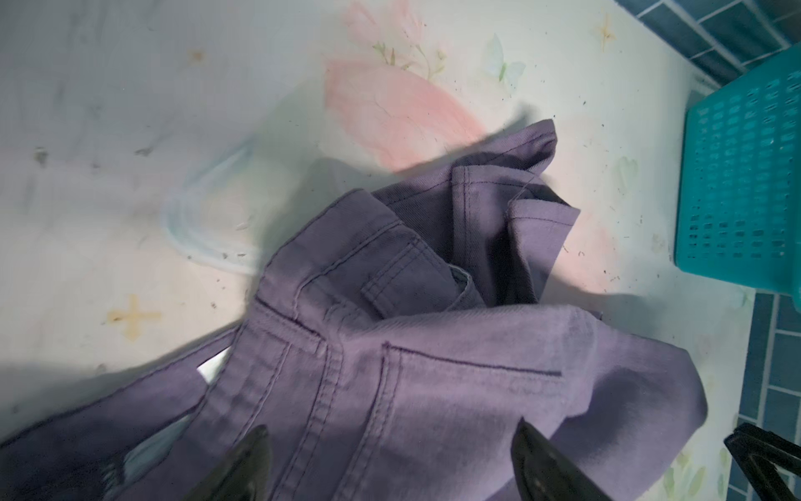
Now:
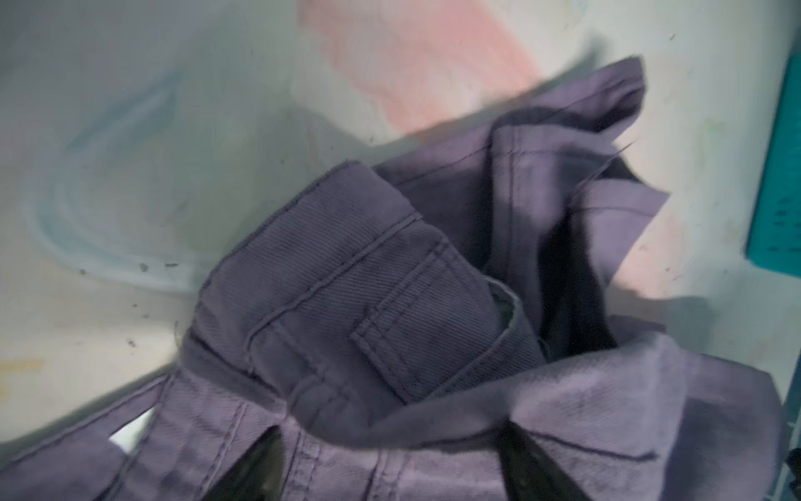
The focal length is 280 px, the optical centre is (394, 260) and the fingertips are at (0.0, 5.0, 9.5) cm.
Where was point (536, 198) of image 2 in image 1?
[482, 213]
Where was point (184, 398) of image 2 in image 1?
[249, 342]
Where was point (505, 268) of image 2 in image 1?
[464, 260]
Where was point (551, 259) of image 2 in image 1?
[500, 256]
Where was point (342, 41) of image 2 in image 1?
[351, 116]
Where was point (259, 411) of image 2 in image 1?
[298, 352]
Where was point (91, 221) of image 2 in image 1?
[197, 225]
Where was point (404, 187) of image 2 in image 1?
[393, 205]
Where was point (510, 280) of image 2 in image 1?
[467, 268]
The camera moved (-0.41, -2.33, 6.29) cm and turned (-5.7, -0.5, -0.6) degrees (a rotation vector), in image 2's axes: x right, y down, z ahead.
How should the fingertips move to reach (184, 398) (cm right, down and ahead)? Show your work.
Same point in image 1: (249, 342)
Lens distortion: small
With the camera's turn undone = (249, 342) rotated by (5.7, 0.5, 0.6) degrees = (255, 311)
Shift in y = 311 - 398 = -87 px
Pixels from centre = 311 - 260 = 51 px
Depth = (focal length * move down - pixels from centre * move ahead) / shift = (280 * (-2.33) - 51 * 6.29) / (-87) = (-652.4 - 320.79) / (-87) = -973.19 / (-87) = 11.2 cm
Right of the camera ≈ -8.4 cm
Down from the camera ≈ 5.1 cm
From the fingertips = (right, down, depth) - fingertips = (-8.4, 5.1, 11.2) - (0.0, 5.0, 9.5) = (-8.4, 0.1, 1.7) cm
Would closing now pinch that exact spot? no
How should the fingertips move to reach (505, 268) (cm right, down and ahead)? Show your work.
Same point in image 1: (464, 260)
Lens distortion: small
With the camera's turn undone = (464, 260) rotated by (5.7, 0.5, 0.6) degrees = (467, 233)
Shift in x = 467 - 505 = -38 px
Pixels from centre = 467 - 394 = 73 px
Depth = (focal length * move right - pixels from centre * move ahead) / shift = (280 * (-0.41) - 73 * 6.29) / (-38) = (-114.8 - 459.17) / (-38) = -573.97 / (-38) = 15.1 cm
Right of the camera = (x - centre x) * depth / focal length = (505 - 394) * 15.1 / 280 = 6.0 cm
Down from the camera = (y - centre y) * depth / focal length = (268 - 260) * 15.1 / 280 = 0.4 cm
From the fingertips = (right, down, depth) - fingertips = (6.0, 0.4, 15.1) - (0.0, 5.0, 9.5) = (6.0, -4.6, 5.6) cm
Would closing now pinch that exact spot? no
